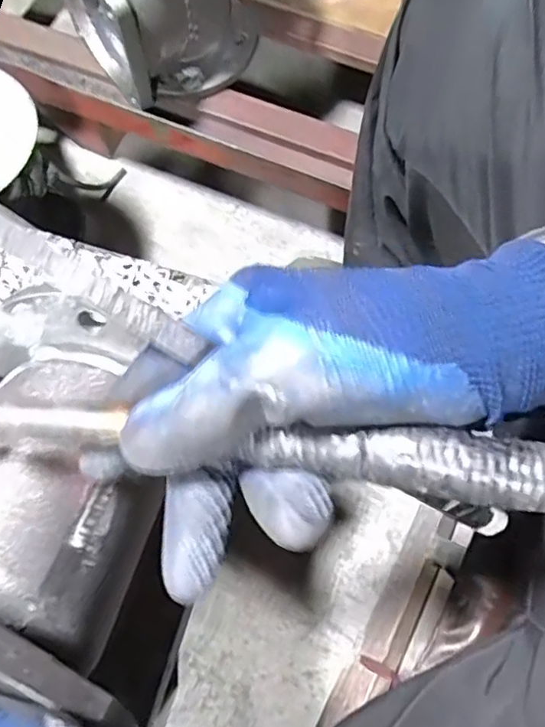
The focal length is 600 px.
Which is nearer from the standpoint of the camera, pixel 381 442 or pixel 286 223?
pixel 381 442

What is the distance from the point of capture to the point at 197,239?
29.96 inches

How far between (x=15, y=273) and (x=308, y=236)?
0.369 metres

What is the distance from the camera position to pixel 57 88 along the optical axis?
25.05 inches

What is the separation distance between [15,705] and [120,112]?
1.890 ft

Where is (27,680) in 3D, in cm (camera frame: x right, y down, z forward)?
(-8.7, 11.2, 22.2)

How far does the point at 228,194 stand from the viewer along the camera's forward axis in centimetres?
77.4

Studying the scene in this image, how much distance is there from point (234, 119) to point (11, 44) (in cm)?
28.4

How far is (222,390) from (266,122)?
1.837ft

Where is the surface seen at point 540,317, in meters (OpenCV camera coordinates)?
(0.081, -0.015, 0.183)

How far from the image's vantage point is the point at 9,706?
0.671 feet

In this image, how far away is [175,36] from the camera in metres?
0.581

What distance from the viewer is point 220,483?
0.218 meters

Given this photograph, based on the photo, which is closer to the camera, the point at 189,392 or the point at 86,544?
the point at 189,392

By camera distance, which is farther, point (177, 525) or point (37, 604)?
point (37, 604)

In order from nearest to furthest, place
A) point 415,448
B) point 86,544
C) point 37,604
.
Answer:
point 415,448, point 37,604, point 86,544

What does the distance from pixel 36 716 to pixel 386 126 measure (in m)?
0.343

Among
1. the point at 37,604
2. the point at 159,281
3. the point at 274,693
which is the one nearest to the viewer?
the point at 37,604

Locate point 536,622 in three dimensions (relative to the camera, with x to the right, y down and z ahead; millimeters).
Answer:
(135, 131, 323)

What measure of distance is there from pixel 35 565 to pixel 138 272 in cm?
29.9

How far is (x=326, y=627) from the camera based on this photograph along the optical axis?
63.1 centimetres

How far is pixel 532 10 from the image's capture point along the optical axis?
289 millimetres

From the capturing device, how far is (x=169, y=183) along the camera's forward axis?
2.548 ft
